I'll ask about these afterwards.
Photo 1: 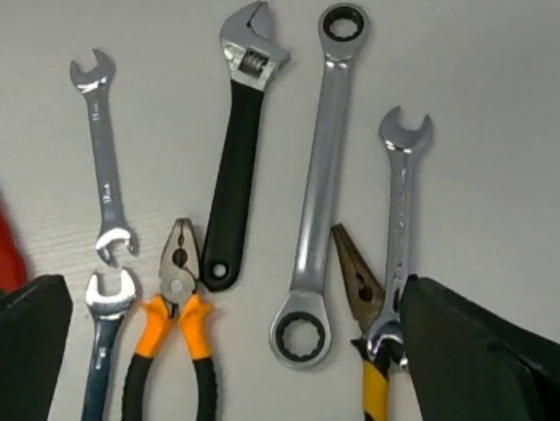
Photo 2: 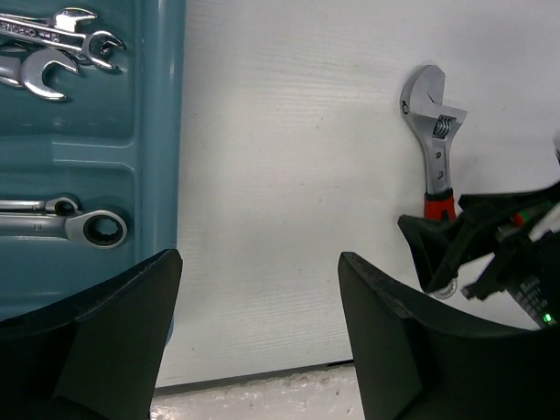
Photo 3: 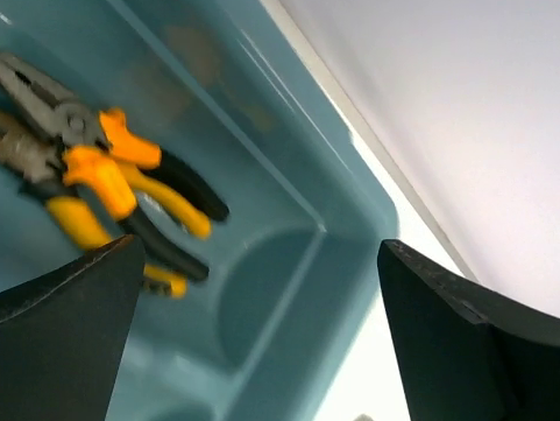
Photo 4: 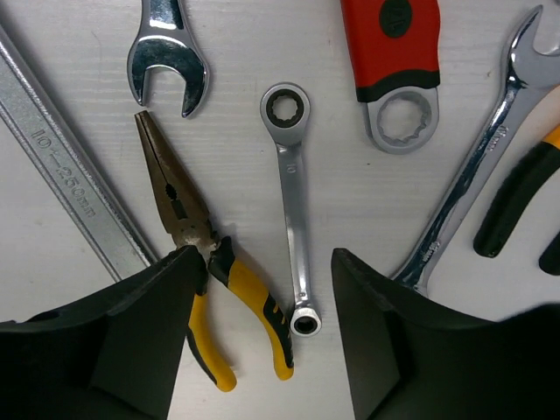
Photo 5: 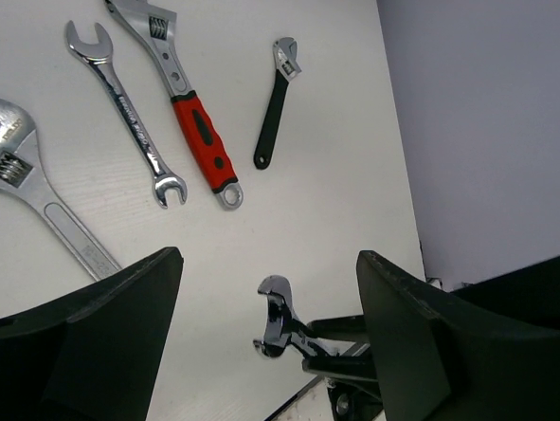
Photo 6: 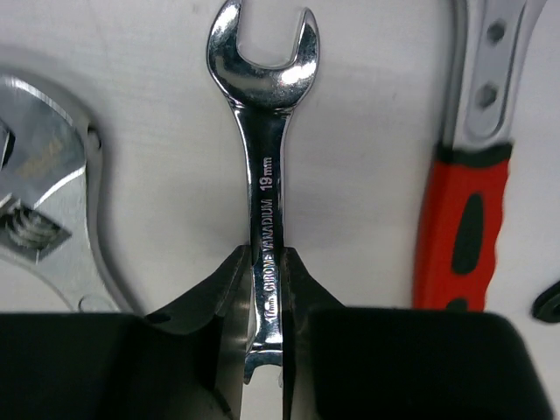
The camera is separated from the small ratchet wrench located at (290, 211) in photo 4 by 17.0 centimeters.
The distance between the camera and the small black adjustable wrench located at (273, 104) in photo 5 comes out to 47.0 centimeters.
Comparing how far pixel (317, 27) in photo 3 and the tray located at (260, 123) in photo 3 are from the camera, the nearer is the tray located at (260, 123) in photo 3.
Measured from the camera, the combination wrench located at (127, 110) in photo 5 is 34.1 centimeters away.
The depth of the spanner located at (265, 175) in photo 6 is 12.5 centimeters.
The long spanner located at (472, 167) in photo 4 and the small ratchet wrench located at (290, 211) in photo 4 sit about 8.8 centimeters from each other.
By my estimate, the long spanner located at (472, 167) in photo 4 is 15.9 centimeters from the camera.
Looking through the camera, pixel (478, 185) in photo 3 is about 39.7 centimeters away.
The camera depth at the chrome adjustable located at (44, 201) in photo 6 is 11.6 centimeters.
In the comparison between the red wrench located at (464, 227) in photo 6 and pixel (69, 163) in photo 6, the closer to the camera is pixel (69, 163) in photo 6.
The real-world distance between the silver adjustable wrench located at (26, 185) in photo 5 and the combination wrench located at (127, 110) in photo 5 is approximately 10.8 centimeters.
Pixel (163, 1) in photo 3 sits 16.7 centimeters from the camera.
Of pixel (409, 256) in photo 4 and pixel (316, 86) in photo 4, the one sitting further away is pixel (409, 256) in photo 4.
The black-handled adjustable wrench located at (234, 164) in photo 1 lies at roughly 38.8 centimeters from the camera.
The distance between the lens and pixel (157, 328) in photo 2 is 11.9 centimeters.
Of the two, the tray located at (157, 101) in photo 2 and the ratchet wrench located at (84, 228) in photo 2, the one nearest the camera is the tray.
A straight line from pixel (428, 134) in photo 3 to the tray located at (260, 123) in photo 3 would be 20.0 centimeters long.
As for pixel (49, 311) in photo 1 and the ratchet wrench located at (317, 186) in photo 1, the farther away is the ratchet wrench located at (317, 186) in photo 1.
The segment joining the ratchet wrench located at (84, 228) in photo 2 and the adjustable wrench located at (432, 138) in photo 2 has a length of 31.3 centimeters.
